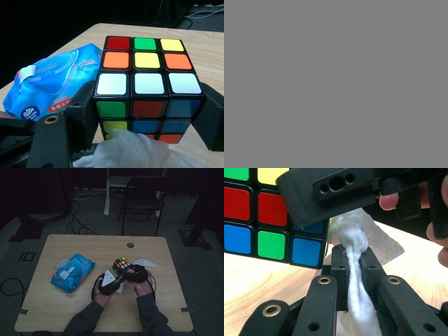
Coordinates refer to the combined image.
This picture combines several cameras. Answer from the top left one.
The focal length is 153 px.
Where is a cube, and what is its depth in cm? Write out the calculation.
Pixel: (148, 84)
Endpoints: (95, 86), (204, 93)
Apparent span = √((204 - 95)² + (93 - 86)²) = 109 px
True span ≈ 5.6 cm
Depth = focal length × true span / apparent span = 153 × 5.6 / 109 = 7.9 cm
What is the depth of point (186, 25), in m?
1.63
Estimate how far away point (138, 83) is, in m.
0.08
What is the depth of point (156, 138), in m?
0.10
